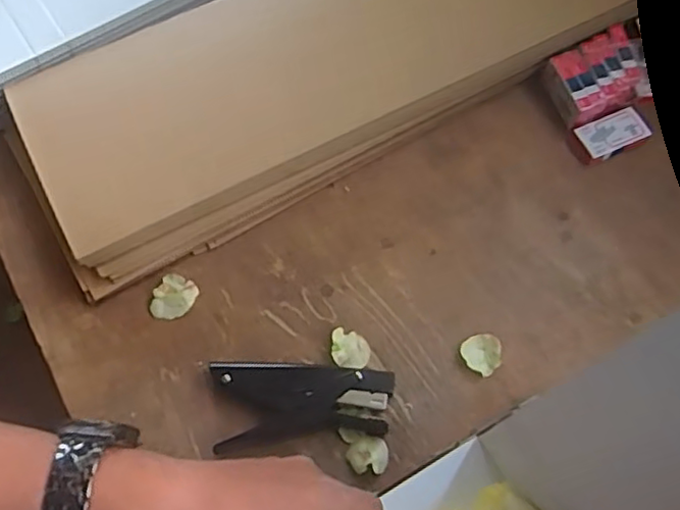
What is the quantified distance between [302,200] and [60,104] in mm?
244

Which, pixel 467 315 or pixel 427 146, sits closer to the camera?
pixel 467 315

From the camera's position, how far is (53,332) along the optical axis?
0.57m

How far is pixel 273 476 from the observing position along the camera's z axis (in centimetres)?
34.2

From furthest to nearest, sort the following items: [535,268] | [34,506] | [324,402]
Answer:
[535,268], [324,402], [34,506]

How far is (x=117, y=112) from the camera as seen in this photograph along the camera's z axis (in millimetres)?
610

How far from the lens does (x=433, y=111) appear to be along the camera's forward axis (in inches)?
24.84

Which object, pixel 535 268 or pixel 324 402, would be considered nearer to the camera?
pixel 324 402

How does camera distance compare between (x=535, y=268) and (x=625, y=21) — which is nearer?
(x=535, y=268)

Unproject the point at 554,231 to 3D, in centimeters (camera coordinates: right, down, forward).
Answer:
(20.2, -2.3, 60.9)

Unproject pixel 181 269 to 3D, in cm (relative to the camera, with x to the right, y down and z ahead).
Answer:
(-14.6, 1.4, 59.7)

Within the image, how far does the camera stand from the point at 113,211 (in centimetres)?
56.0

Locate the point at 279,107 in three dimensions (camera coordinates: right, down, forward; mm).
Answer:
(-57, -139, 610)

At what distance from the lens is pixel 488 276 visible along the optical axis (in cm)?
59.2

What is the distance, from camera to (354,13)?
0.64 metres

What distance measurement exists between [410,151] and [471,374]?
9.03 inches

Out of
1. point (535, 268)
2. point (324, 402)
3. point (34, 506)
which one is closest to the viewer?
point (34, 506)

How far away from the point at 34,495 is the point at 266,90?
0.43 m

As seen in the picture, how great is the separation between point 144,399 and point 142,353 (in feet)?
0.13

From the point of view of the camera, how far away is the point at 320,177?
0.62 m

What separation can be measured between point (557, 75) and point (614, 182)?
0.12m

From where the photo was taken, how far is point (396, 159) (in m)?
0.64

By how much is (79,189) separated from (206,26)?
21.4 centimetres
